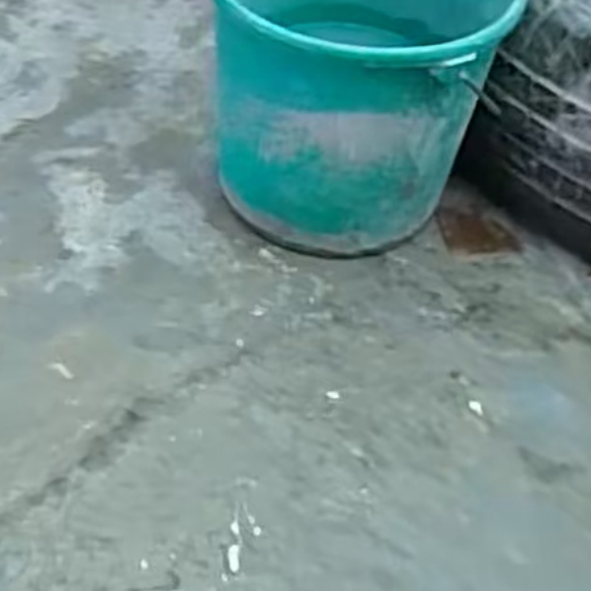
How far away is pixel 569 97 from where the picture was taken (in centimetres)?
81.9

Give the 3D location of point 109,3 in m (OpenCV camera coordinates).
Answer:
(-0.248, -0.390, 1.183)

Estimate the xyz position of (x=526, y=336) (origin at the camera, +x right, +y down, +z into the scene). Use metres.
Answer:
(0.207, 0.035, 0.865)

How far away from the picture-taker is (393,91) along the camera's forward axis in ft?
2.395

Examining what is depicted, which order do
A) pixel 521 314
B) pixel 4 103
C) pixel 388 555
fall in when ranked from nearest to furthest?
pixel 388 555
pixel 521 314
pixel 4 103

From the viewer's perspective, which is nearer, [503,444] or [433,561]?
[433,561]

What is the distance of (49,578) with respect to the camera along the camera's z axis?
0.679 m

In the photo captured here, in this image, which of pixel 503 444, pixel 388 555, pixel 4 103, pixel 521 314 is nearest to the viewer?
pixel 388 555

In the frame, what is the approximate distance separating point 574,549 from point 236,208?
1.354ft

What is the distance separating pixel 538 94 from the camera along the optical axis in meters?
0.841

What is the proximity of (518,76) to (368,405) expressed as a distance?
331 millimetres

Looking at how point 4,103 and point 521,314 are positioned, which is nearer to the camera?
point 521,314

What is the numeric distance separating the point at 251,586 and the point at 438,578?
0.441 ft

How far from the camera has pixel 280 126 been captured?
782 millimetres

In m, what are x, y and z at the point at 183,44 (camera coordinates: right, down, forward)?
(-0.141, -0.317, 1.131)

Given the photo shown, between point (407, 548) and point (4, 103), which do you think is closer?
point (407, 548)

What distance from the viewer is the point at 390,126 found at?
76.2 centimetres

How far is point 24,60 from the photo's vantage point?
3.590 feet

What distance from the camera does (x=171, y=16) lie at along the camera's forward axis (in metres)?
1.173

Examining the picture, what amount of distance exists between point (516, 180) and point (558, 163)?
2.37 inches

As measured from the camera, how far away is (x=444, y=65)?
71.5cm

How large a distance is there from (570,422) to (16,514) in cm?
45.7

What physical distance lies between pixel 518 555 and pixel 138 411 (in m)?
0.313
